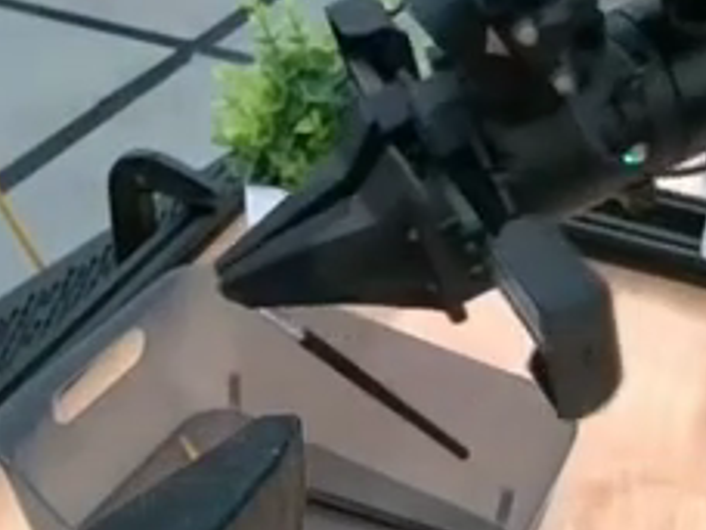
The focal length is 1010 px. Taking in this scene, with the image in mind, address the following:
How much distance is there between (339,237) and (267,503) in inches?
8.99

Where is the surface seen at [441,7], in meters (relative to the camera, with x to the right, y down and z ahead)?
(0.025, -0.071, 0.276)

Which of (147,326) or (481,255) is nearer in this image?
(481,255)

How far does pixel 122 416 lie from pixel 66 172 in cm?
197.5

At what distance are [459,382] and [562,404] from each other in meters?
0.143

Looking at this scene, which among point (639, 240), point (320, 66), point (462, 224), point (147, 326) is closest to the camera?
point (462, 224)

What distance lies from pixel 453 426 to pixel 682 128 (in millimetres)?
176

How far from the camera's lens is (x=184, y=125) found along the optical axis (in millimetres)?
2515

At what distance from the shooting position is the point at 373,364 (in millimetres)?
440

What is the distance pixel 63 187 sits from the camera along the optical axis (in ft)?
7.482

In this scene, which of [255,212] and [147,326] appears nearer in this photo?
[147,326]

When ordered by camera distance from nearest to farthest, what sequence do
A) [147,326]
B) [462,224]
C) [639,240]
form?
[462,224] → [147,326] → [639,240]

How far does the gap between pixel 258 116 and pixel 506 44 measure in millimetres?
256

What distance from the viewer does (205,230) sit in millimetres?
609

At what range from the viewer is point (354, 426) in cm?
46.3

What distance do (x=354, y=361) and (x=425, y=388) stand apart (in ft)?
0.117

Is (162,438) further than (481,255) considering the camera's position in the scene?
Yes

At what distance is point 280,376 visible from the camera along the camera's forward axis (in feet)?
1.556

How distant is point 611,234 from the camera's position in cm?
61.0

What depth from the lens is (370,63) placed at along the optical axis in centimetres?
35.6

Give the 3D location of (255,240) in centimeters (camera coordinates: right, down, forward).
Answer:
(-3.1, -0.8, 33.0)

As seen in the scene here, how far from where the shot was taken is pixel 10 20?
298.1cm

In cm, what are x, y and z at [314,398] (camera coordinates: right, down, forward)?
(-1.7, 6.2, 46.9)
